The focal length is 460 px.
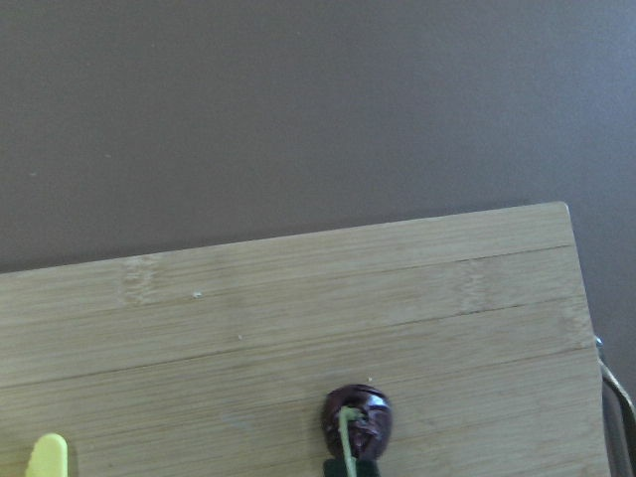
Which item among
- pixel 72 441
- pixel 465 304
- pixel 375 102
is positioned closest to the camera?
pixel 72 441

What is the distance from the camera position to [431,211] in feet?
0.714

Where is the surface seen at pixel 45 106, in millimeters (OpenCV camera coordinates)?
(-118, -58, 199)

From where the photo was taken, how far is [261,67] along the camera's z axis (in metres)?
0.215

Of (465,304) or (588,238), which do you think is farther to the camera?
(588,238)

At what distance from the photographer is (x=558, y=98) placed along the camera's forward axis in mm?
235

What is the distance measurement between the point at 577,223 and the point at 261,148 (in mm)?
158

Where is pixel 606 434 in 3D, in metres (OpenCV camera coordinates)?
(0.134, 0.090, 0.214)

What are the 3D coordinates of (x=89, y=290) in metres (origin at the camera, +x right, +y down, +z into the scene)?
(-0.088, 0.019, 0.178)

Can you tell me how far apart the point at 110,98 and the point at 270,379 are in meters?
0.139

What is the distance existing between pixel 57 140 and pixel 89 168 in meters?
0.018

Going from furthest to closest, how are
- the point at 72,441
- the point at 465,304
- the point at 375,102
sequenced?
1. the point at 375,102
2. the point at 465,304
3. the point at 72,441

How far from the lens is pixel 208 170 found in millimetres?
206

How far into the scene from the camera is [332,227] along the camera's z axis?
210 mm

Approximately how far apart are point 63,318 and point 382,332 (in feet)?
0.409

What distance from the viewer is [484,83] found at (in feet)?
0.755

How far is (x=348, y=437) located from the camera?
16.9 cm

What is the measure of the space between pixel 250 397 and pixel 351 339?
0.046 m

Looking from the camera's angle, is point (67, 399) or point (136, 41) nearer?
point (67, 399)

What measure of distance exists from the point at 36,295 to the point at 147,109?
9.0cm

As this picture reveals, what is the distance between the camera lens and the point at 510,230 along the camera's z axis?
0.676 feet

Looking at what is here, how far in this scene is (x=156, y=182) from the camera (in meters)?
0.202
